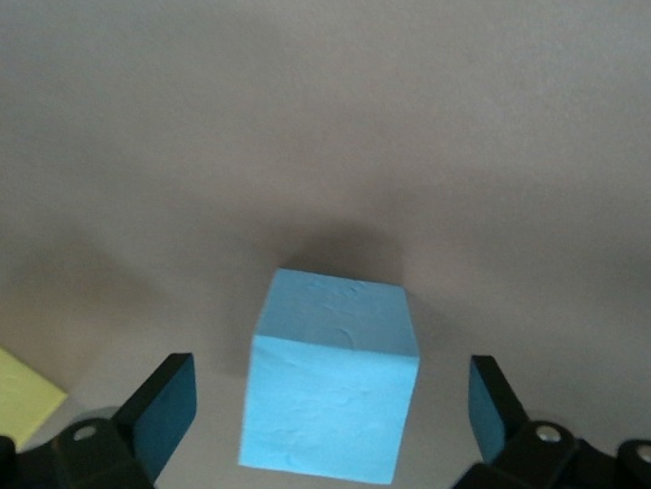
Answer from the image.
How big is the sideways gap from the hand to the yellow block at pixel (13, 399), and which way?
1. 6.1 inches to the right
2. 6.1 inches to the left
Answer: 2. 6.1 inches to the left
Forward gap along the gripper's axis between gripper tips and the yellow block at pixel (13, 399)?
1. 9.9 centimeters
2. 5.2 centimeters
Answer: 2. 5.2 centimeters
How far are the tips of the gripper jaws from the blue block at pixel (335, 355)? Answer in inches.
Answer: 0.3 inches
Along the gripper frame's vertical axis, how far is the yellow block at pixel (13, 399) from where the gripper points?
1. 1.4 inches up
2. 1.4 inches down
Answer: 2. 1.4 inches down
